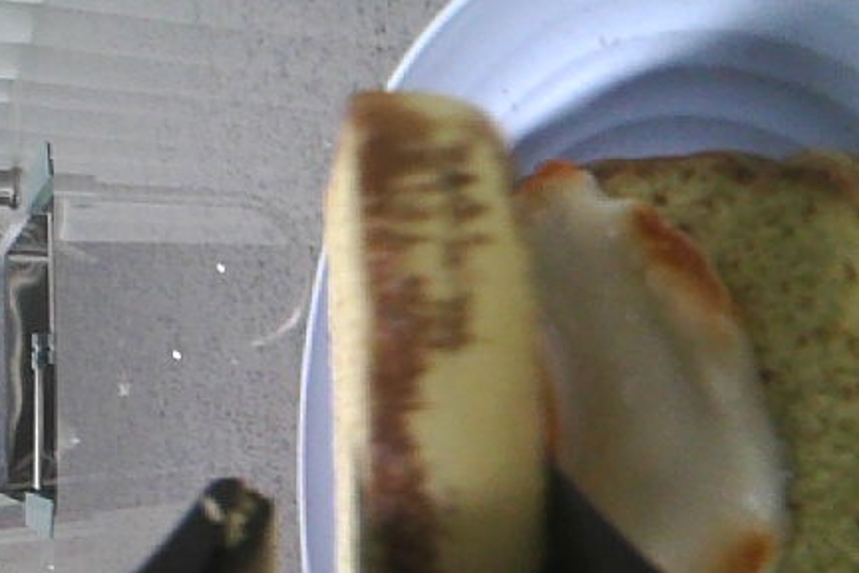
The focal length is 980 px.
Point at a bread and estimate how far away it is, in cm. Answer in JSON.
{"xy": [432, 297], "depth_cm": 9.9}
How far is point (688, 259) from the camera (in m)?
0.142
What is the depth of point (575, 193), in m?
0.168
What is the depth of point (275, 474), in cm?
38.6
